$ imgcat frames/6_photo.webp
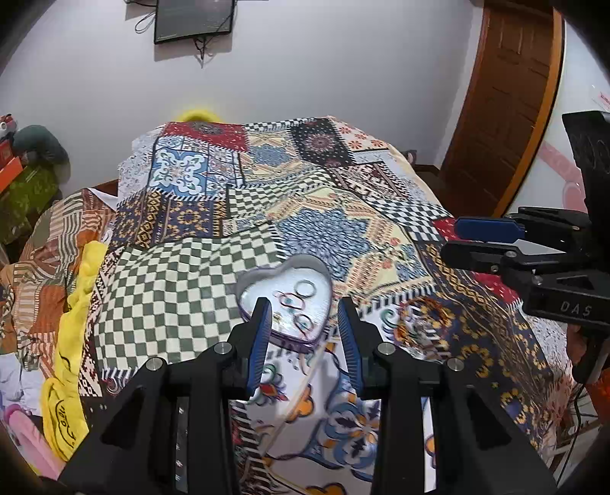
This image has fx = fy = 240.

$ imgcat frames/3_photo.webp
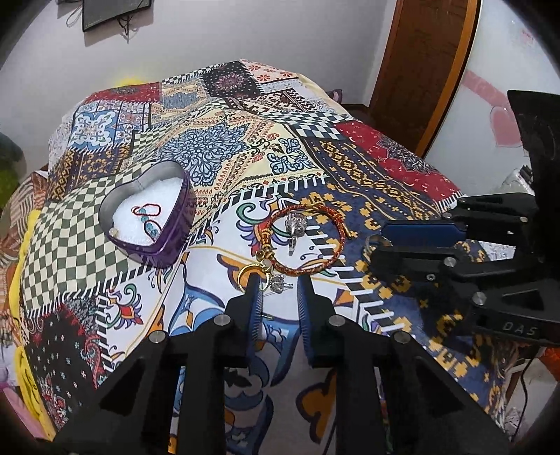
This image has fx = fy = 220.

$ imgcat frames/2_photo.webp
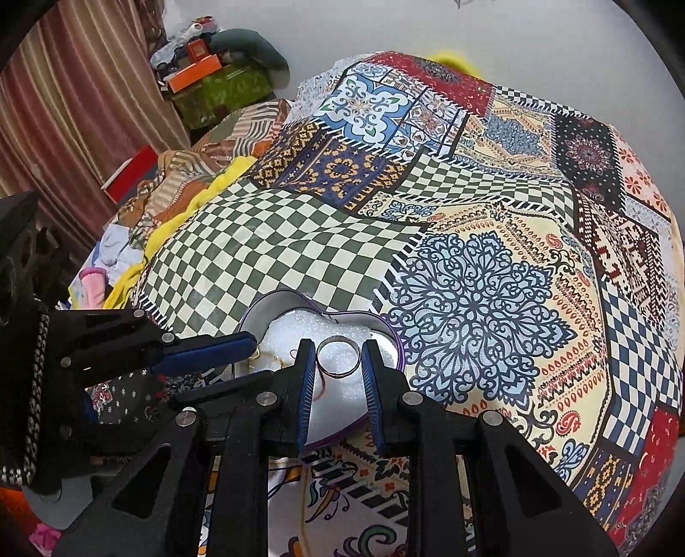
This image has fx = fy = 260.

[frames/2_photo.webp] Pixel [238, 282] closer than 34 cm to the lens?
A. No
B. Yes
B
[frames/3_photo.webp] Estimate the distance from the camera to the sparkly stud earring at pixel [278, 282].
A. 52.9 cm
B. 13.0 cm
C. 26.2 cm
B
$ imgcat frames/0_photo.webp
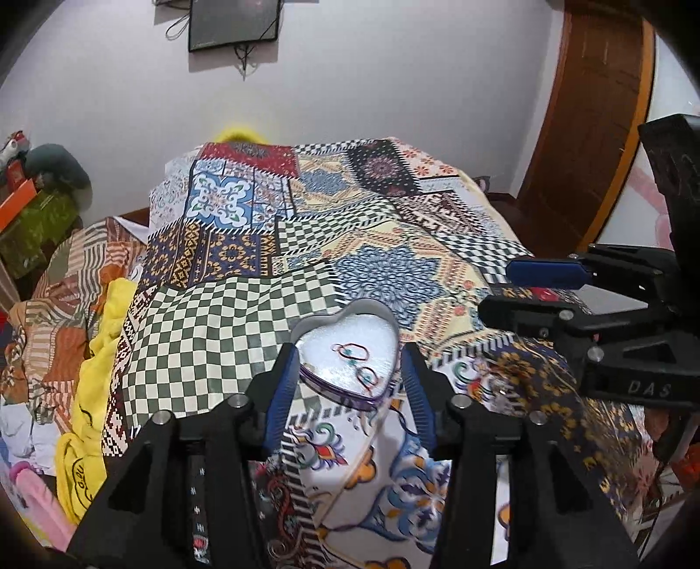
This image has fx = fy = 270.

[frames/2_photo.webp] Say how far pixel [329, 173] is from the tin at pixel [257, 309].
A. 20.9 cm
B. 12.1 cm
A
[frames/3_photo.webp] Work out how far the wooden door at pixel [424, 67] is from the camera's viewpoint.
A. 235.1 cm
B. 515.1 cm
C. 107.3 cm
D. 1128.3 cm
C
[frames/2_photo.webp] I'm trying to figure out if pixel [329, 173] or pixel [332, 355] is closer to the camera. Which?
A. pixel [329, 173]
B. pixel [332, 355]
B
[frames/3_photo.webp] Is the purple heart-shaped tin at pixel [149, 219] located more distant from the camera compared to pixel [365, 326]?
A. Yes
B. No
A
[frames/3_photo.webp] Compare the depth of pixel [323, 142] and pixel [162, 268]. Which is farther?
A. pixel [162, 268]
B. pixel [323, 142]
B
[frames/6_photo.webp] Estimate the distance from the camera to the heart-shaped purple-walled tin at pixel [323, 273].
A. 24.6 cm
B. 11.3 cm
A
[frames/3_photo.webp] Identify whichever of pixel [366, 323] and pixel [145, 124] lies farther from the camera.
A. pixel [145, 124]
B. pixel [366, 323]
A
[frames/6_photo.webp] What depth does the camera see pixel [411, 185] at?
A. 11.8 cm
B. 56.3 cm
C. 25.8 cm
B
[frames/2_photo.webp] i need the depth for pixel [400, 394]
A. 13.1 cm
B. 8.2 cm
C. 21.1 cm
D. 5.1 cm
B
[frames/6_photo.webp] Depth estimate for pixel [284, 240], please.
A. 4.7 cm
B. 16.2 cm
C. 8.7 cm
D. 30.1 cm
D
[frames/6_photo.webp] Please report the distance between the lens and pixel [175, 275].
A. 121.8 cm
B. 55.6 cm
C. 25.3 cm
C
